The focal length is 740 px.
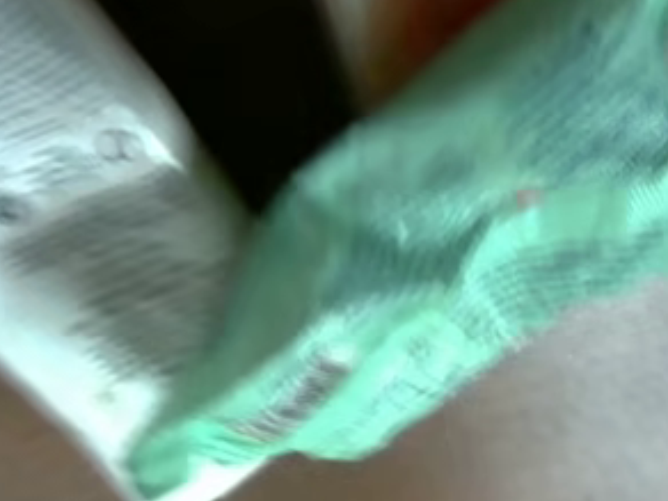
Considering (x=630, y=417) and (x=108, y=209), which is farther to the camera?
(x=630, y=417)

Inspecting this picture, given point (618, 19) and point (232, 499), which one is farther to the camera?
point (232, 499)

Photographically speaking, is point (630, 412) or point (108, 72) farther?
point (630, 412)

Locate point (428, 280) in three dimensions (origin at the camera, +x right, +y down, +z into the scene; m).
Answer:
(0.015, 0.005, 0.117)

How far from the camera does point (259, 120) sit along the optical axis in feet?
0.549

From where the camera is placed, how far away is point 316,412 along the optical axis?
0.130 m

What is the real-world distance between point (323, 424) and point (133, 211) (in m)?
0.051

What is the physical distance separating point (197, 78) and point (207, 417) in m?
0.072

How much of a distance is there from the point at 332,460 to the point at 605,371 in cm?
9.2

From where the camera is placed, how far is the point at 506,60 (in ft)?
0.357

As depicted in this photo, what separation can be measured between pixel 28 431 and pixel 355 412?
0.120 metres

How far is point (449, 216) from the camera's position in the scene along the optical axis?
114mm

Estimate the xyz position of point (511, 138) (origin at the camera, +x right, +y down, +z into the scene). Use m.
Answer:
(0.026, -0.016, 0.110)

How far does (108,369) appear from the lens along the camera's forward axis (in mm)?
150

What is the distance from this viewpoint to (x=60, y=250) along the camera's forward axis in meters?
0.135

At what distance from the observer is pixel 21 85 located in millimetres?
116

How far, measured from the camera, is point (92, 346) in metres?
0.147

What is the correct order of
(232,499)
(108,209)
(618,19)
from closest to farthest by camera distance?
(618,19) < (108,209) < (232,499)

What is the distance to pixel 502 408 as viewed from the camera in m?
0.235

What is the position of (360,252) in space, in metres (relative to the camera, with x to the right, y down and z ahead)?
(0.004, 0.001, 0.117)

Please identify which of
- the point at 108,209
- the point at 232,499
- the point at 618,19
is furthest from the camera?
the point at 232,499
